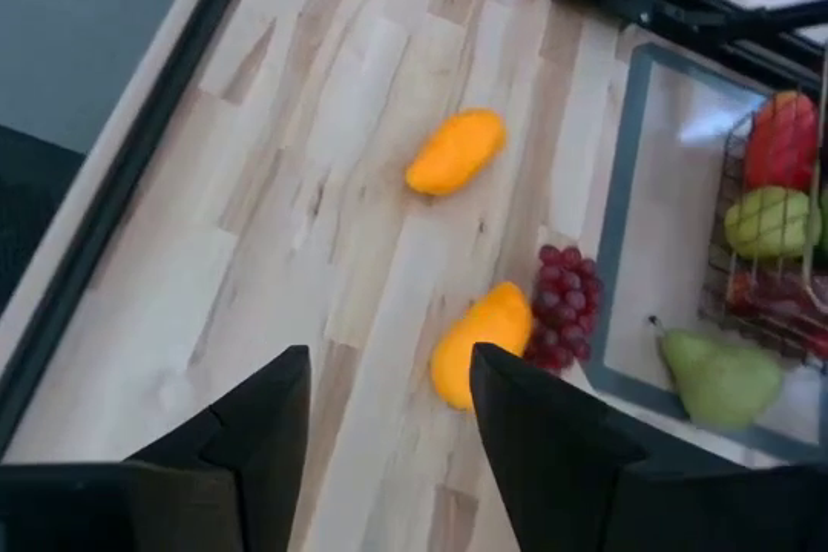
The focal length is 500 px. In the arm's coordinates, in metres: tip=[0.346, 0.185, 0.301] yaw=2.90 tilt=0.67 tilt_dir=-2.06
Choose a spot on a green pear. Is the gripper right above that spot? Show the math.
Green pear: at (727, 374)
Going straight down, the gripper lands at: (287, 415)
Gap right in the image ~ 0.365 m
Gap up in the image ~ 0.031 m
Image right, in the arm's axes = (cos(yaw), sin(yaw)) = (cos(2.90), sin(2.90)) = (-0.971, 0.239)
Image up, in the arm's axes = (-sin(yaw), cos(yaw)) = (-0.239, -0.971)
Move = gap right * image right + gap up * image up = 0.365 * (-0.971, 0.239) + 0.031 * (-0.239, -0.971) = (-0.362, 0.057) m
New position = tip + move = (0.346, 0.185) + (-0.362, 0.057) = (-0.016, 0.242) m
Length of the move = sqrt((-0.362)**2 + 0.057**2) = 0.366 m
Lined up (within 0.02 m)? 0.366 >= 0.02, so no
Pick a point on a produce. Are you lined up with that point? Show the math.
Produce: at (457, 152)
Going straight down, the gripper lands at: (287, 415)
Gap right in the image ~ 0.138 m
Gap up in the image ~ 0.221 m
Image right, in the arm's axes = (cos(yaw), sin(yaw)) = (cos(2.90), sin(2.90)) = (-0.971, 0.239)
Image up, in the arm's axes = (-sin(yaw), cos(yaw)) = (-0.239, -0.971)
Move = gap right * image right + gap up * image up = 0.138 * (-0.971, 0.239) + 0.221 * (-0.239, -0.971) = (-0.187, -0.182) m
New position = tip + move = (0.346, 0.185) + (-0.187, -0.182) = (0.159, 0.003) m
Length of the move = sqrt((-0.187)**2 + (-0.182)**2) = 0.261 m
Lined up (within 0.02 m)? 0.261 >= 0.02, so no
